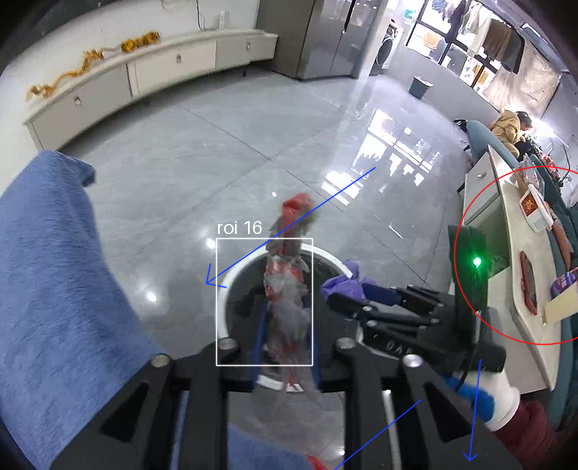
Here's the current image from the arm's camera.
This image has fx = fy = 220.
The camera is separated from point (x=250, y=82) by 1.27 m.
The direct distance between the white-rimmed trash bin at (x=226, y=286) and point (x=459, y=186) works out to 1.51 m.
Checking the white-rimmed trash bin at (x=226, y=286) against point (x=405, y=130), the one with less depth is the white-rimmed trash bin at (x=226, y=286).
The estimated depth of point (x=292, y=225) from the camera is 0.12 m.
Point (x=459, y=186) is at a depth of 1.09 m.
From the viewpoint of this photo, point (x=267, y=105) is 1.11 m away.
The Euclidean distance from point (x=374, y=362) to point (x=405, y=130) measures 1.82 m.
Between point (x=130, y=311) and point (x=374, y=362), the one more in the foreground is point (x=374, y=362).
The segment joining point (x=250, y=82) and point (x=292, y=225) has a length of 1.64 m.
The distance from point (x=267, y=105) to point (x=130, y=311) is 1.27 m.
